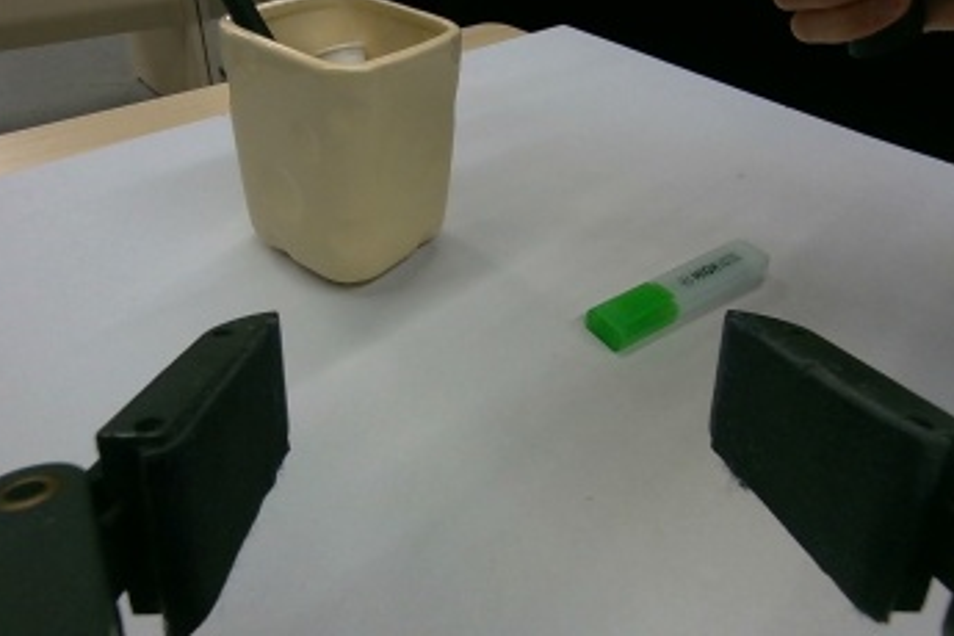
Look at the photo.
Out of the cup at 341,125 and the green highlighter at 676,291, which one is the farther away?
The green highlighter is further.
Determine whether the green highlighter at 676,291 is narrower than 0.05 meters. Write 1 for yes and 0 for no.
1
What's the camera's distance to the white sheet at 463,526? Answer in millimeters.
It's roughly 214 millimeters from the lens.
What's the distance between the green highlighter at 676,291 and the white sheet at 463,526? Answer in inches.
6.4 inches
